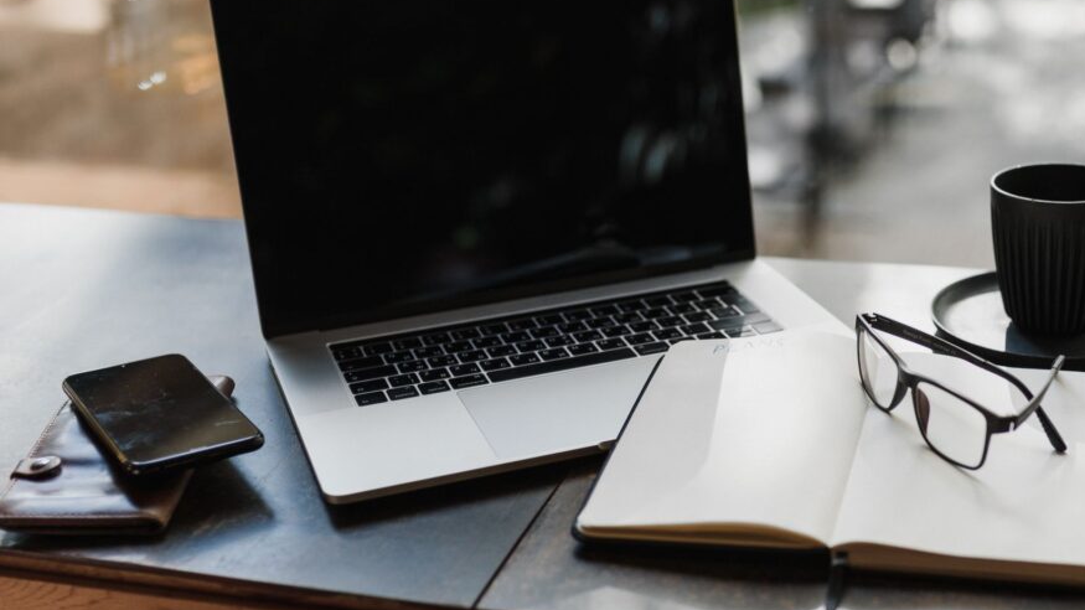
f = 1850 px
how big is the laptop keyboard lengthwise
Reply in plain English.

The estimate for the length of the laptop keyboard is 25.2 cm.

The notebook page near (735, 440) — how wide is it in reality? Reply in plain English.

Measured across, the notebook page near (735, 440) comes to 11.7 cm.

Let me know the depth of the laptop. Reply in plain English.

The z-distance from the camera to the laptop is 115.7 cm.

